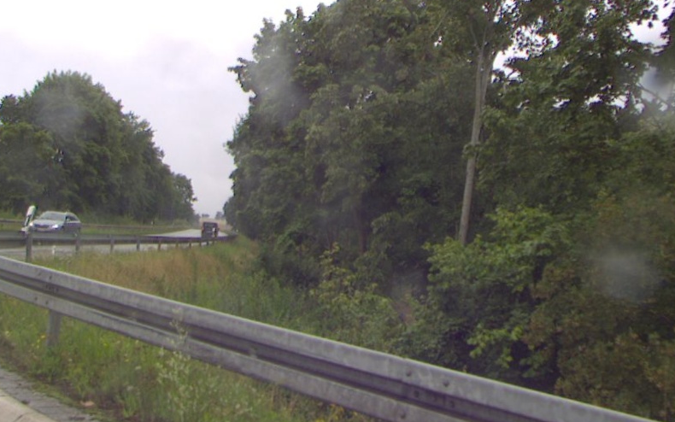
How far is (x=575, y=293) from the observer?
8903 mm

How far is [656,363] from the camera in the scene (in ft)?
27.1

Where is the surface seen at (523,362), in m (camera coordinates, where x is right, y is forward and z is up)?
(2.27, 10.36, -1.79)

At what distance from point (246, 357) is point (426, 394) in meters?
6.36

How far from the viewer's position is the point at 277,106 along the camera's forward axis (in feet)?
111

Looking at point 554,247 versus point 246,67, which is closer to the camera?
point 554,247

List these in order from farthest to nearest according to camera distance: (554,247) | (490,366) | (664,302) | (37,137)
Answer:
1. (37,137)
2. (490,366)
3. (554,247)
4. (664,302)

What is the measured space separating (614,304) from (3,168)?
7352cm

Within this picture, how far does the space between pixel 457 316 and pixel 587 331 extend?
101 inches

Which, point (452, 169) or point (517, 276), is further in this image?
point (452, 169)

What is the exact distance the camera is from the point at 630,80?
13.1 metres

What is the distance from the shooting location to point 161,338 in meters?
5.43

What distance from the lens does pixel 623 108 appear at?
15390 mm

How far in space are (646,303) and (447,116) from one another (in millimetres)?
16369

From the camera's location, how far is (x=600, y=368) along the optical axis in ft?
27.6

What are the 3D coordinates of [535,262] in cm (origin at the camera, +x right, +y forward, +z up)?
(240, 1031, -61)

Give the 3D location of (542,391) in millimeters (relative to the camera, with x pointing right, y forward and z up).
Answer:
(2545, 10524, -2169)

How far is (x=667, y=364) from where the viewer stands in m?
7.90

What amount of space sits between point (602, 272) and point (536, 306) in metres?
1.68

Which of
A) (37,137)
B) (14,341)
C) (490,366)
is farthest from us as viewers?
(37,137)

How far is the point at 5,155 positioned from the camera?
75.2 meters

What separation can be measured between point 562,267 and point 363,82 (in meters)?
23.1

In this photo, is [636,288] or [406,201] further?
[406,201]
